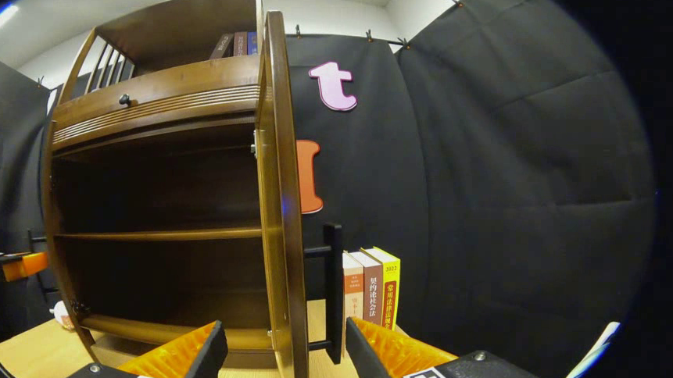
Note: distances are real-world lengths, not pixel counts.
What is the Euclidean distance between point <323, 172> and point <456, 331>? roughly 96.1 centimeters
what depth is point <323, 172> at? roughly 99.2 centimeters
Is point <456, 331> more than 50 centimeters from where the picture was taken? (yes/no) yes
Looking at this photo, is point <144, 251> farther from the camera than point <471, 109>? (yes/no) no
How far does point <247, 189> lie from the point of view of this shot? roughly 70.9 centimeters
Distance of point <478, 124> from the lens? roughly 82.8 centimeters
